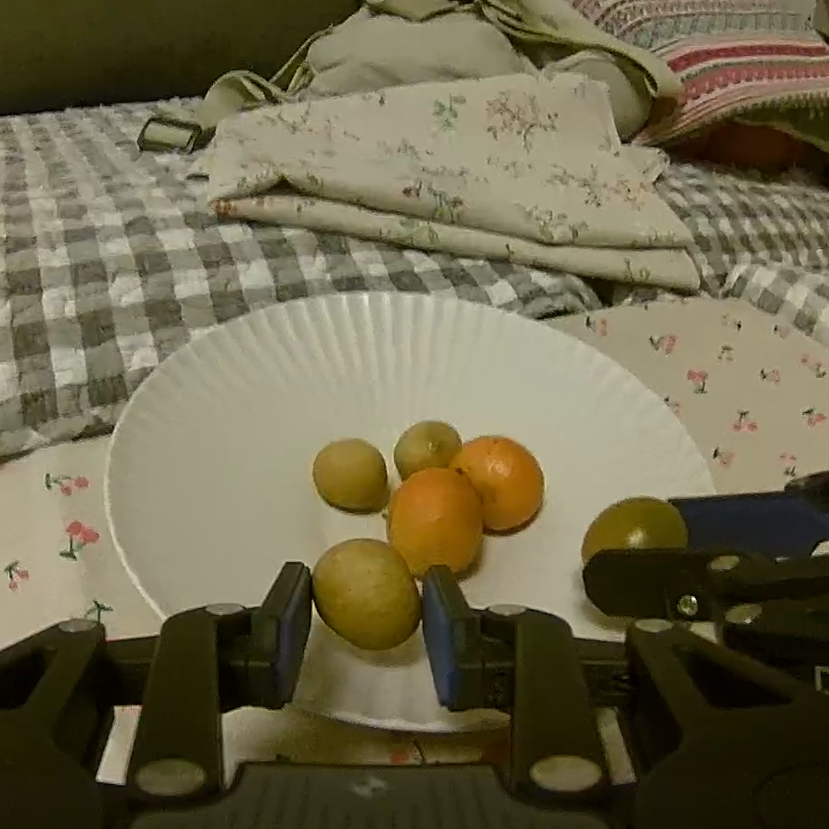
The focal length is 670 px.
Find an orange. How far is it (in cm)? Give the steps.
Location: (503, 472)
Endpoints: (478, 437), (527, 521)
Apparent size = sqrt((527 - 478)^2 + (521 - 437)^2) = 97 px
Actual size ≈ 3.5 cm
Depth = focal length * actual size / apparent size = 670 * 3.5 / 97 = 24.2 cm
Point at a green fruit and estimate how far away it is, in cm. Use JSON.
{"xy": [644, 521], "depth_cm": 17.3}
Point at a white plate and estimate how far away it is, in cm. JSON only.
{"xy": [213, 501], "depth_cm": 22.2}
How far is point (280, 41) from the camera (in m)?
0.653
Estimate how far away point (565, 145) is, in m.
0.456
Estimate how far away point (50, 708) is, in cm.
6.8
